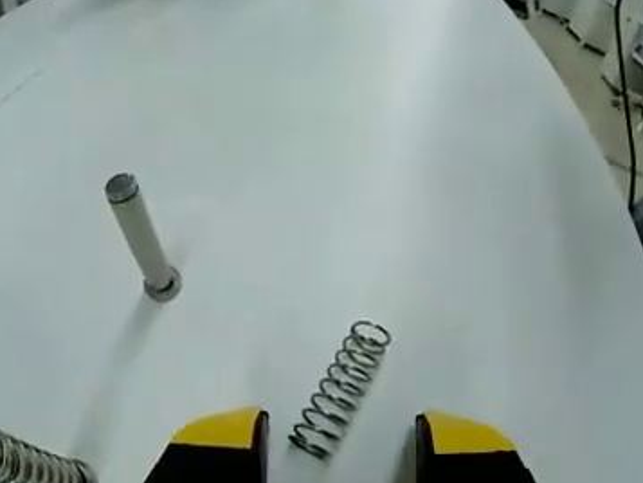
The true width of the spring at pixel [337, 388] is 1.6 centimeters.
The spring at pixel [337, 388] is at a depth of 12.9 centimeters.
